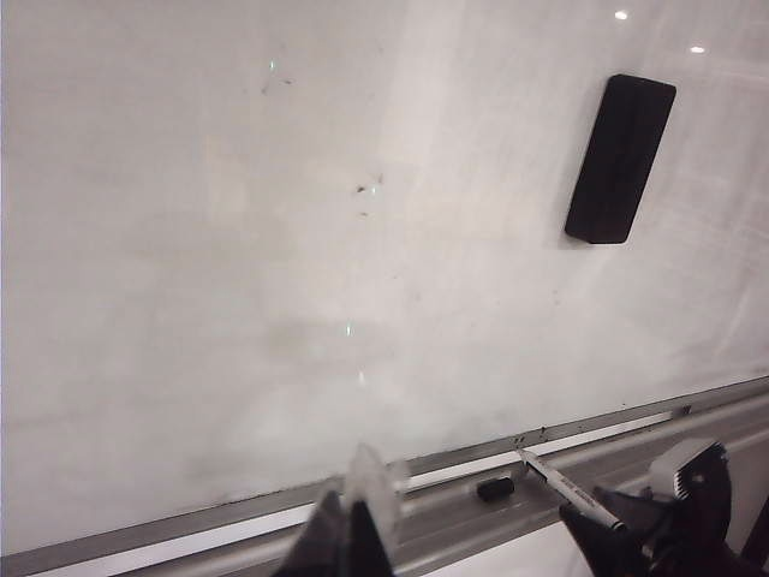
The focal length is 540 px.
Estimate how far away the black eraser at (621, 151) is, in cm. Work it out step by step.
Actual span ≈ 12.3 cm
Endpoints: (594, 243), (644, 79)
Apparent span = √((644 - 594)² + (243 - 79)²) = 171 px
Distance = focal length · actual span / apparent span = 540 · 12.3 / 171 = 38.8 cm
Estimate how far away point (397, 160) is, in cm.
33.2
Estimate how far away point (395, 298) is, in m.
0.377
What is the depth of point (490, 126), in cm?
36.1
